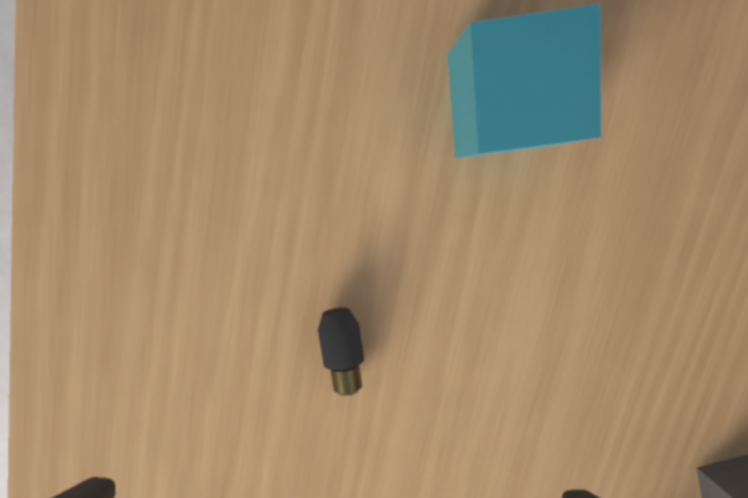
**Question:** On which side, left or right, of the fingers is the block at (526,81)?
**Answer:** Relative to the gripper, the block at (526,81) is on the right.

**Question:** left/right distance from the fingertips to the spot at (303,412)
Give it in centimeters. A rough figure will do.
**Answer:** Centering the tool tip on the spot at (303,412) calls for a sideways translation of 2 centimetres left.

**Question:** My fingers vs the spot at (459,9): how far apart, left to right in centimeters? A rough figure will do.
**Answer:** The side offset from the fingertips to the spot at (459,9) works out to 5 centimetres right.

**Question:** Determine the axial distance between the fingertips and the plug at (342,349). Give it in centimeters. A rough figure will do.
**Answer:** The approach-axis offset between the TCP and the plug at (342,349) is 10 centimetres.

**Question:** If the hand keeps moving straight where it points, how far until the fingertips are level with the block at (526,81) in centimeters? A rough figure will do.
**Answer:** Depth-wise, along the approach, the block at (526,81) lies in front of the fingers by 7 centimetres.

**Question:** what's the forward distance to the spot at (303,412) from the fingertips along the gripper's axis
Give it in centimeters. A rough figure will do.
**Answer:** In the gripper's forward direction, the gap from the tips to the spot at (303,412) measures 12 centimetres.

